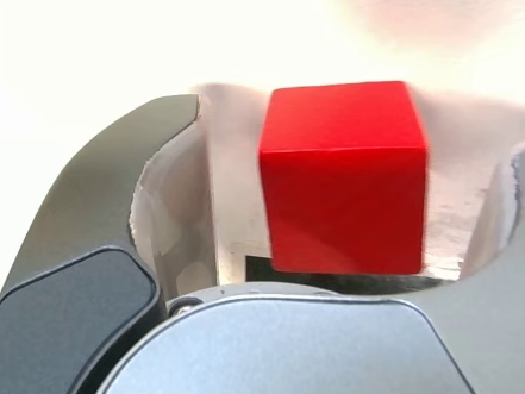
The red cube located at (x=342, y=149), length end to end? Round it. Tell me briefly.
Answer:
Around 5 cm long.
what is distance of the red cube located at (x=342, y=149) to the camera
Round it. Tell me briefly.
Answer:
Estimated at 11 cm.
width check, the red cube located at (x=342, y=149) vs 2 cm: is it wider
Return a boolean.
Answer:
true
